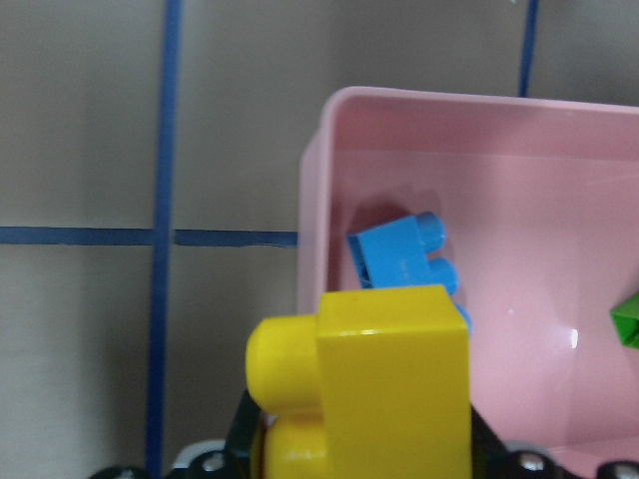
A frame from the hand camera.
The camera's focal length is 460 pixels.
Calculate the end-effector-frame translation, excluding approach, that aligns the gripper with the yellow block at (389, 390). Answer in a sentence.
Answer: Adjust 0.2 in to the right and 0.9 in up.
Camera distance of the yellow block at (389, 390)? Answer in a sentence.
Answer: It's 4.7 in away.
